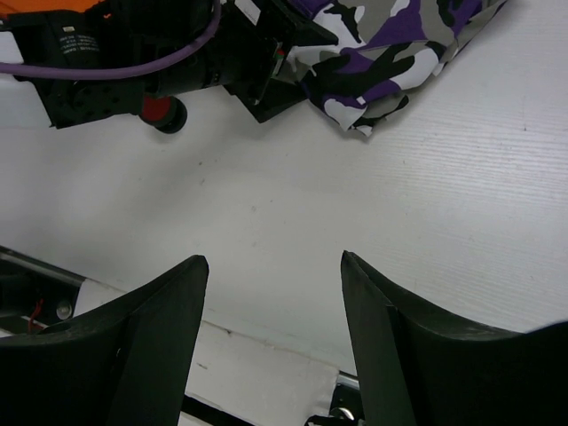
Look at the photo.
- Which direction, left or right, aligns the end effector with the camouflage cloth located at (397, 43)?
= right
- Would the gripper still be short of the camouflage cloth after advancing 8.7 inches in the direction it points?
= Yes.
